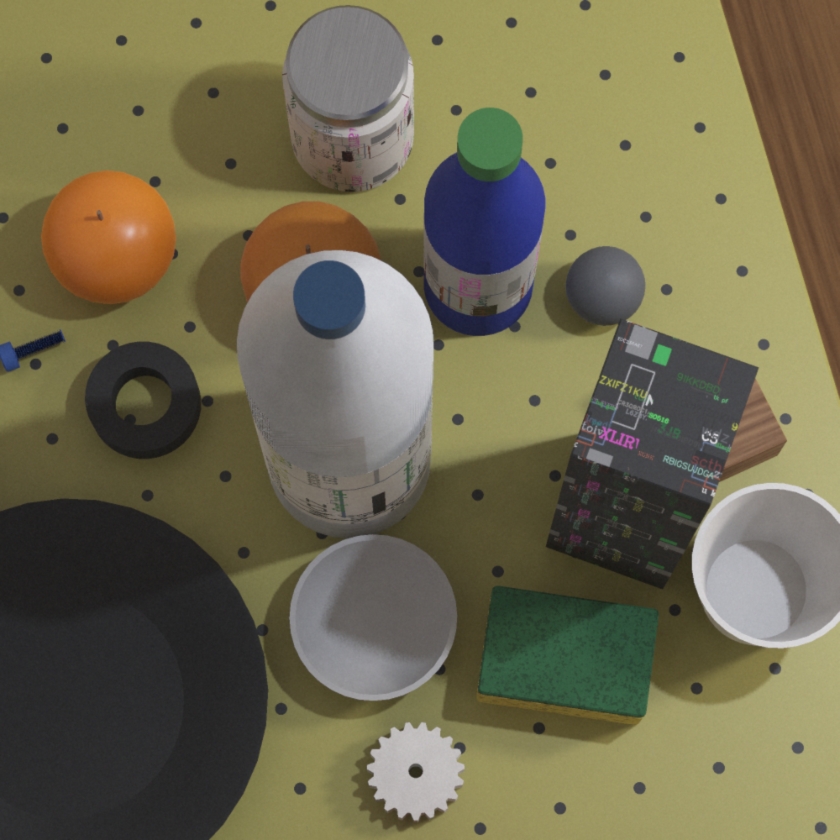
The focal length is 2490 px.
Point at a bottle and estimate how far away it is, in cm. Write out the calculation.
Location: (482, 228)
Edges: (424, 220), (543, 223)
Apparent size = sqrt((543 - 424)**2 + (223 - 220)**2) = 119 px
True size ~ 5.8 cm
Distance from the camera = focal length * true size / apparent size = 2490 * 5.8 / 119 = 121.4 cm
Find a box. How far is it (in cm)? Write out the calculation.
Location: (649, 453)
Edges: (579, 431), (719, 481)
Apparent size = sqrt((719 - 579)**2 + (481 - 431)**2) = 149 px
True size ~ 6.6 cm
Distance from the camera = focal length * true size / apparent size = 2490 * 6.6 / 149 = 110.3 cm
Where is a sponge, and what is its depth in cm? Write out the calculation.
Location: (568, 655)
Edges: (483, 643), (651, 667)
Apparent size = sqrt((651 - 483)**2 + (667 - 643)**2) = 170 px
True size ~ 8.7 cm
Distance from the camera = focal length * true size / apparent size = 2490 * 8.7 / 170 = 127.4 cm
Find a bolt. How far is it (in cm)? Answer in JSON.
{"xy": [14, 355], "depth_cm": 133.5}
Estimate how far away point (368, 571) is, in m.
1.32
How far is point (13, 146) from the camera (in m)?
1.38
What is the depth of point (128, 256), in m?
1.30
